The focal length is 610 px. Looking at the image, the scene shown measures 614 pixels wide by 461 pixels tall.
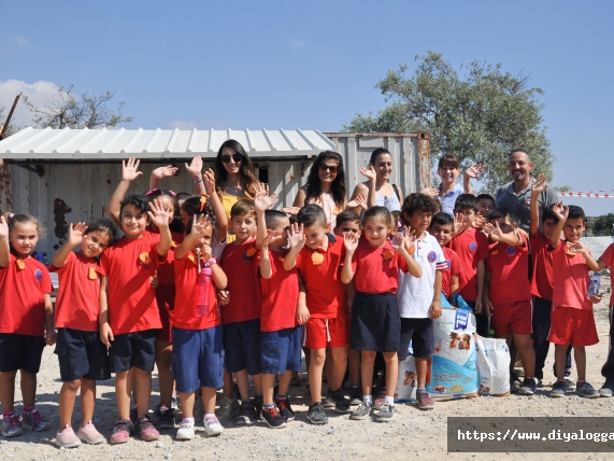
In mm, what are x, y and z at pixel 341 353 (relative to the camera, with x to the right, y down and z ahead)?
(248, 884, 4368)

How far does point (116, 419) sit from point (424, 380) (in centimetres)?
228

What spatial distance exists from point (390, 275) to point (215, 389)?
1.43 m

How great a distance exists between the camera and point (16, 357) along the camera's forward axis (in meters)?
4.15

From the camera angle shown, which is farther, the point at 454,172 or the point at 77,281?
the point at 454,172

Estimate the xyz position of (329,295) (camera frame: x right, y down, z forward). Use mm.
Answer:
(160, 458, 4286)

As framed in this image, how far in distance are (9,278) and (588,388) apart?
4.30 m

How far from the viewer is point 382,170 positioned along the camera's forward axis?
17.3 ft

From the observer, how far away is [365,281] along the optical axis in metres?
4.30

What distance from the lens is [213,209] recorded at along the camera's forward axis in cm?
438

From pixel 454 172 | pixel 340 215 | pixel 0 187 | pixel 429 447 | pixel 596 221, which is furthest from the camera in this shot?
pixel 596 221

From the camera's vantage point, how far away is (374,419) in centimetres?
421

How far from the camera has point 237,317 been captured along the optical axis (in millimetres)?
4137

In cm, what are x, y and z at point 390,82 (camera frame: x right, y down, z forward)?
(270, -476, 1951)

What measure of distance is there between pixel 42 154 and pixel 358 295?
524 cm

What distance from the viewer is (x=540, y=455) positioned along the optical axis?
11.7ft

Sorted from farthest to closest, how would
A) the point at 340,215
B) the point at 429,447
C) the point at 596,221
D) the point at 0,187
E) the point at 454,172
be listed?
1. the point at 596,221
2. the point at 0,187
3. the point at 454,172
4. the point at 340,215
5. the point at 429,447

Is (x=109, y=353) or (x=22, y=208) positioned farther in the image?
(x=22, y=208)

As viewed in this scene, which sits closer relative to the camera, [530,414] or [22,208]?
[530,414]

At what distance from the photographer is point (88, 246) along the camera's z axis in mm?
4014

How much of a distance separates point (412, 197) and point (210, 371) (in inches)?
76.7

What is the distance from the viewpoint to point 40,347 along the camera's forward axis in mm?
4227

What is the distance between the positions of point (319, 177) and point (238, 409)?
1.92 metres
